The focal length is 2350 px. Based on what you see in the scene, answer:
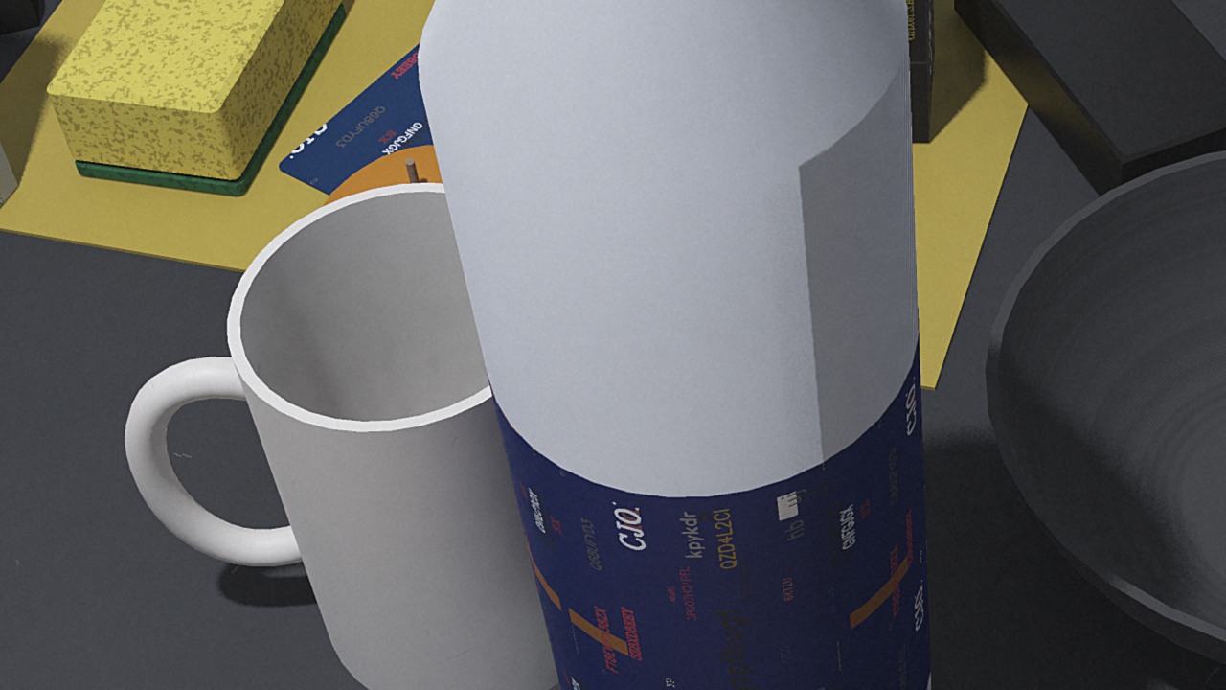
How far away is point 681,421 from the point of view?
0.431 metres

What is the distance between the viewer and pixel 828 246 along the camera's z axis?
0.411 meters

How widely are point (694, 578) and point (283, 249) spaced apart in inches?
6.29

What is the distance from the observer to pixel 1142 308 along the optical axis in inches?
25.30

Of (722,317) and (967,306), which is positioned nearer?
(722,317)

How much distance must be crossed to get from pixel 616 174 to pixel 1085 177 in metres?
0.355

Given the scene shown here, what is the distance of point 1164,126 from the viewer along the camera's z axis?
27.03 inches

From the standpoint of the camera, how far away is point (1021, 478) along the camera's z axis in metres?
0.570

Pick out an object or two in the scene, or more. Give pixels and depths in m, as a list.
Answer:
- mug (376,491): 0.542 m

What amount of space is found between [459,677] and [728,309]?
214 mm

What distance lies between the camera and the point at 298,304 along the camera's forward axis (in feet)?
1.922

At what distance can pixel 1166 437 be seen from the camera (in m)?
0.635

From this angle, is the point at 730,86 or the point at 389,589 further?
the point at 389,589

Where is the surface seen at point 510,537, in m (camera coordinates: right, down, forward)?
(-0.025, 0.046, 0.563)

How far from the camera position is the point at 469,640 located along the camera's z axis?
1.917 feet

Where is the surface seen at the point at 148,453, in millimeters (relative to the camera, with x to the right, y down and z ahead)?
(-115, 27, 583)

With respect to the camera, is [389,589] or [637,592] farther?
[389,589]

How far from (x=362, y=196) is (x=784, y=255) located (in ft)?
0.647
